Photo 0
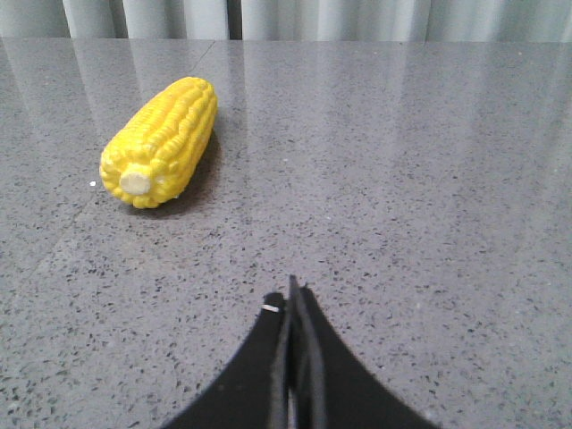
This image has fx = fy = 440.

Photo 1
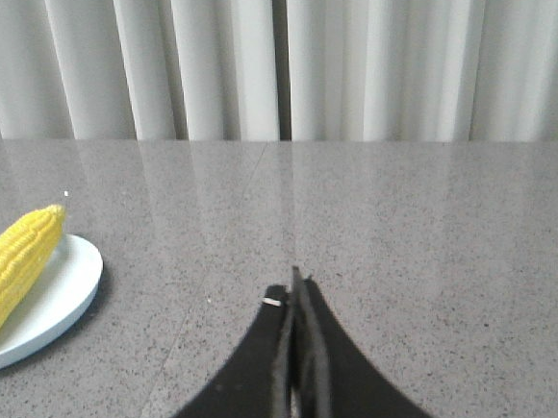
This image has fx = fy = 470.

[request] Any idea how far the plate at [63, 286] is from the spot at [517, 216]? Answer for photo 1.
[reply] 46.1 cm
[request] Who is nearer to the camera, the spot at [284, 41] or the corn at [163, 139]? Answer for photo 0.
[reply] the corn at [163, 139]
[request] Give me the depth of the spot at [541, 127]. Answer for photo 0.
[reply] 37.4 cm
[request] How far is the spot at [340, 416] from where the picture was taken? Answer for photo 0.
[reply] 6.3 cm
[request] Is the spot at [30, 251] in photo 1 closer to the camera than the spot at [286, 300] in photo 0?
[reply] no
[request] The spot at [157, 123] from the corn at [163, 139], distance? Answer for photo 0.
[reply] 1.8 cm
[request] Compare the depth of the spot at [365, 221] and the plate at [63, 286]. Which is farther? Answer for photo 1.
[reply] the spot at [365, 221]
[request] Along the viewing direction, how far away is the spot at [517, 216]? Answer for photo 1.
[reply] 51.2 cm
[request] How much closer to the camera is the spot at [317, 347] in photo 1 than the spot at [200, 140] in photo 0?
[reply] 20.6 cm
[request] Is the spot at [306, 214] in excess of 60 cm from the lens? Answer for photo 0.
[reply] no
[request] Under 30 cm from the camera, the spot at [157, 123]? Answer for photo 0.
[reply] yes
